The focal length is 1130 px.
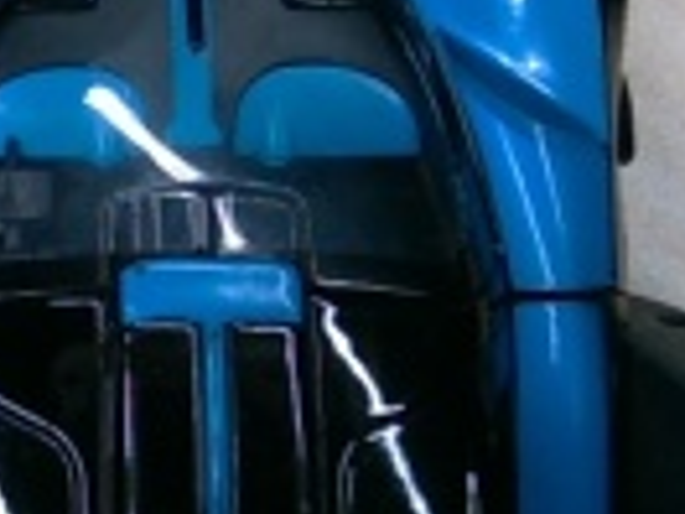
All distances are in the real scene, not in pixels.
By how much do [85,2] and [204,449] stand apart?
1.24 inches

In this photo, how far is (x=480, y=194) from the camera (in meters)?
0.081

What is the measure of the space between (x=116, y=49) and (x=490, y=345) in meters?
0.032

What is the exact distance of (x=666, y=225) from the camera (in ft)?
0.381

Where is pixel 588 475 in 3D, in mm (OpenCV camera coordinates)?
(16, 15, 83)

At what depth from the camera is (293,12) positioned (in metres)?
0.079

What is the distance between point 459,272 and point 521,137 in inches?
0.40

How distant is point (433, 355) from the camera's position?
7.9 cm

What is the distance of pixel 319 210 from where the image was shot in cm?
7.8

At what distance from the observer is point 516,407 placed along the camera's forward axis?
3.19 inches

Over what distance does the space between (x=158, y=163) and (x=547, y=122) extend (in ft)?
0.087

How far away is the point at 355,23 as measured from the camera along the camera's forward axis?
0.080 m

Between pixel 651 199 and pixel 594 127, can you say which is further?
pixel 651 199

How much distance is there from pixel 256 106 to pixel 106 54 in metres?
0.011

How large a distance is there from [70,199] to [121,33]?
12 mm

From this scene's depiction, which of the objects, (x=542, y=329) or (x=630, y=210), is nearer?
(x=542, y=329)

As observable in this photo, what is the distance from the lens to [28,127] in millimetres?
75

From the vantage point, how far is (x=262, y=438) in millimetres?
74

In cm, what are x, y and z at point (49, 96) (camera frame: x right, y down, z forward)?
(-2.0, -1.1, 7.6)

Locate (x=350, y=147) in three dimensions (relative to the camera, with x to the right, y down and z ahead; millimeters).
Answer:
(0, -7, 79)
